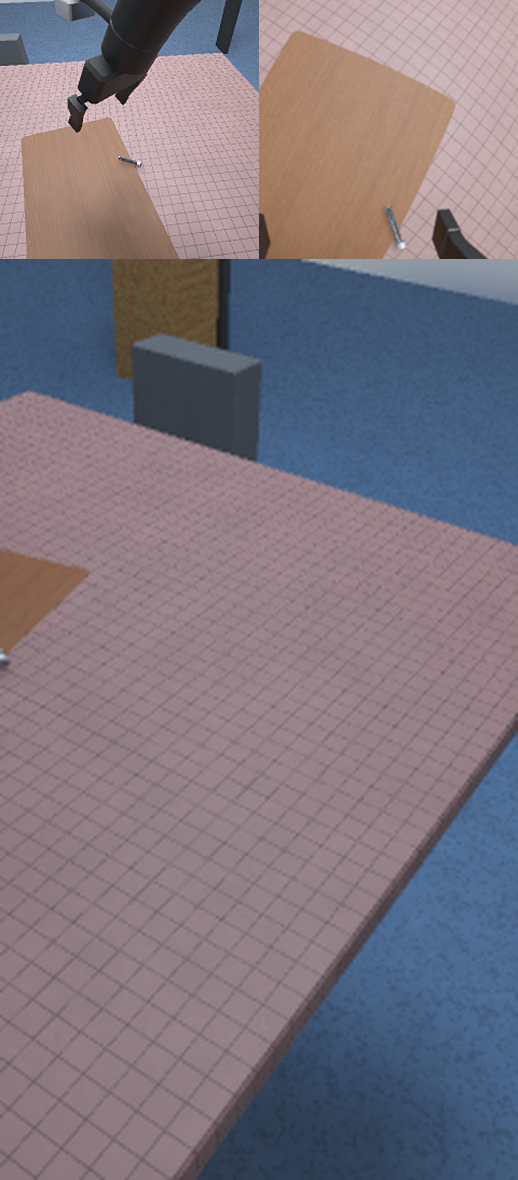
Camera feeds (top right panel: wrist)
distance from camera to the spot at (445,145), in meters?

approx. 0.305 meters

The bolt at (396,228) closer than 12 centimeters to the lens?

no

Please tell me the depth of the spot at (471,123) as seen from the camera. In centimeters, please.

approx. 31.4 centimeters

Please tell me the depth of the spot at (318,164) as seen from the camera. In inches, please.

approx. 11.2 inches

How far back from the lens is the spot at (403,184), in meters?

approx. 0.292 meters

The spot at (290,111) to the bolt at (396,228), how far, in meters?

approx. 0.181 meters

